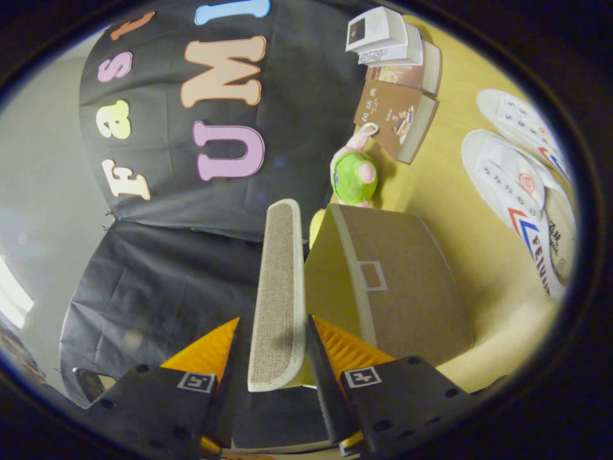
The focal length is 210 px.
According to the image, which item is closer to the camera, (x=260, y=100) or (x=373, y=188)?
(x=373, y=188)

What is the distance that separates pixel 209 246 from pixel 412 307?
42.46 inches

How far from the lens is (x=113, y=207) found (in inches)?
40.03

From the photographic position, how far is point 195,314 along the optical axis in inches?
29.39

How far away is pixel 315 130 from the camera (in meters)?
0.712

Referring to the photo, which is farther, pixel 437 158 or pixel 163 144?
pixel 163 144

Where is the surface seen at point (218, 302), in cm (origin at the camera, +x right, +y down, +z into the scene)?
(-38.1, 37.0, 81.7)

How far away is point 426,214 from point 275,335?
31.1 centimetres

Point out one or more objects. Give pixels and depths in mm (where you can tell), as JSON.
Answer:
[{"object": "storage box", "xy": [398, 287], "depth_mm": 185}, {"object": "table", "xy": [456, 211]}]

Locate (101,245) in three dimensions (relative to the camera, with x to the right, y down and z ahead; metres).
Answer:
(-1.331, 0.097, 0.872)

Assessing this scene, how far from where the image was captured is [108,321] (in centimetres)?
55.7

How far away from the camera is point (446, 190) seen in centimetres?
26.4

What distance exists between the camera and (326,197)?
952mm

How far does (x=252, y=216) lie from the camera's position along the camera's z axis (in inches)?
41.65

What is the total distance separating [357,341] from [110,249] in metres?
1.456

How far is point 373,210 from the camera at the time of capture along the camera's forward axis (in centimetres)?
28.8

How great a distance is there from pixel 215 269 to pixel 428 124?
1042mm

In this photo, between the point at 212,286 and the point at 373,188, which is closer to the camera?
the point at 373,188
